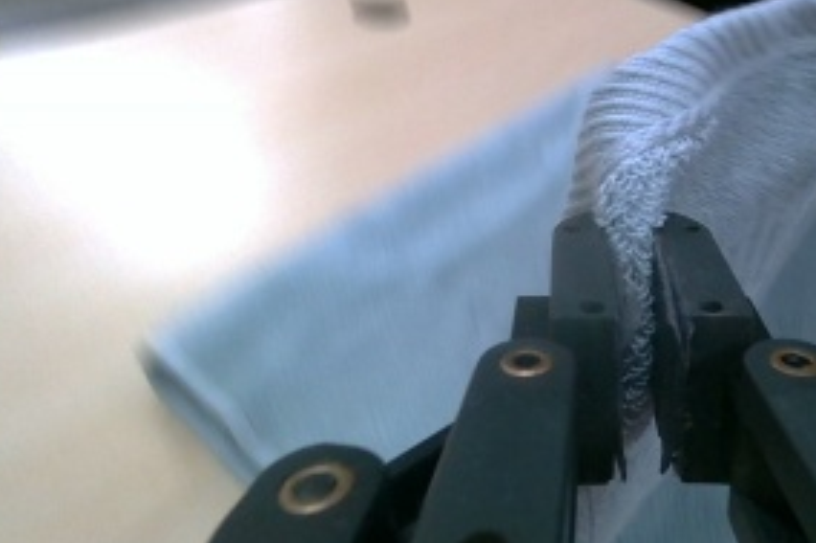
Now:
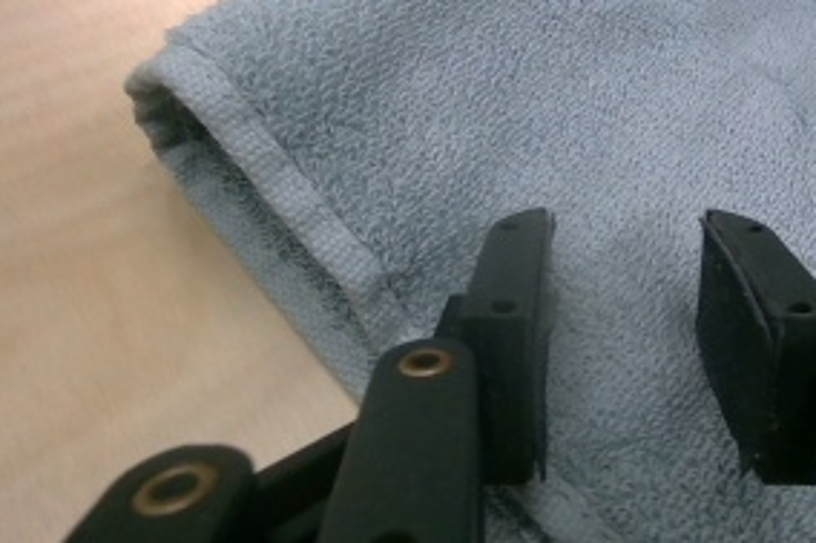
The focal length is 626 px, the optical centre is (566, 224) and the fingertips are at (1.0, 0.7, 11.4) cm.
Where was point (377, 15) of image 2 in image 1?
[251, 311]
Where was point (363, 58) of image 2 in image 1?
[245, 335]
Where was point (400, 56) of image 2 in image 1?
[264, 330]
